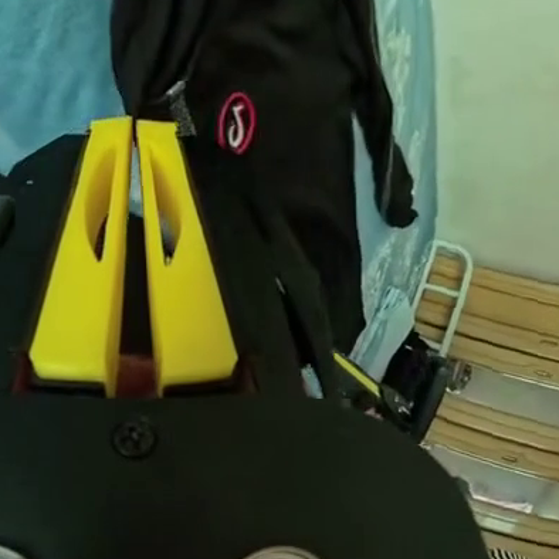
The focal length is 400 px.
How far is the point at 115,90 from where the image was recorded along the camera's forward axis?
0.583 ft

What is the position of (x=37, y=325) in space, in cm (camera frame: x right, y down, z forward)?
(-4.1, 1.1, 6.4)

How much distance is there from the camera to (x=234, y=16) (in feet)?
0.757

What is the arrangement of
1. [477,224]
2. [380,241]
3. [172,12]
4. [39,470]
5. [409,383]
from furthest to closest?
[477,224]
[409,383]
[380,241]
[172,12]
[39,470]

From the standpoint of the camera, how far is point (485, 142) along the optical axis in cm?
120.2

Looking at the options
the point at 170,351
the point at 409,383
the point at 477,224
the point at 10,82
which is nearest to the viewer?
the point at 170,351

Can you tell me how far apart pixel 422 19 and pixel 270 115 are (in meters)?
0.663

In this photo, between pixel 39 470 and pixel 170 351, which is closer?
pixel 39 470

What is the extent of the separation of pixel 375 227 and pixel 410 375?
2.334 ft

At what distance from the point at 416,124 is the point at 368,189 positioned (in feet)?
1.118

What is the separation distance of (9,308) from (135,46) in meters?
0.169

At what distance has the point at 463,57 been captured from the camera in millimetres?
944

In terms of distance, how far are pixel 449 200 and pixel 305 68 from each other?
1.389 metres

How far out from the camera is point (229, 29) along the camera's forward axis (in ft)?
0.761

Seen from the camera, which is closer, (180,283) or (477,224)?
(180,283)

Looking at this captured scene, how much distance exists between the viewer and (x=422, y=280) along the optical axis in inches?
66.28

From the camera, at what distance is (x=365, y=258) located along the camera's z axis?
748 mm

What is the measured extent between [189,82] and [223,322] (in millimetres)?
196

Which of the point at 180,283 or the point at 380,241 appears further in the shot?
the point at 380,241

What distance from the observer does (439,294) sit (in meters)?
1.704

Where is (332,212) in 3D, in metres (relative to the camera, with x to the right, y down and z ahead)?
(0.067, -0.079, 0.502)

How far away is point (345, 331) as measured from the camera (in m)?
0.766

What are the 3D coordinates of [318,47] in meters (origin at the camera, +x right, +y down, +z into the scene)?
(0.049, -0.209, 0.340)
